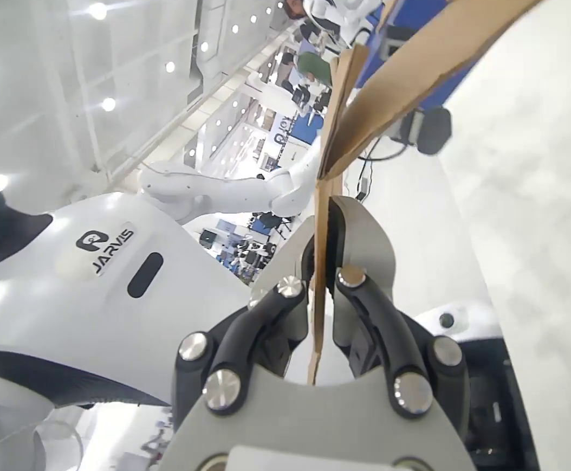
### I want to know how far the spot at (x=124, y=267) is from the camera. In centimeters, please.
It's 35.9 centimeters away.

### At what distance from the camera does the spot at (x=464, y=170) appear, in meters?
Around 0.435 meters.

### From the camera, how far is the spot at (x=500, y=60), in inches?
Approximately 16.7 inches.

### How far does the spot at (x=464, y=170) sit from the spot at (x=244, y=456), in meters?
Around 0.537 meters, point to point.

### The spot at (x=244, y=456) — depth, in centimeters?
Roughly 5.1 centimeters.

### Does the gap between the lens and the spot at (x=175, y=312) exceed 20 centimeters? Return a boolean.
true

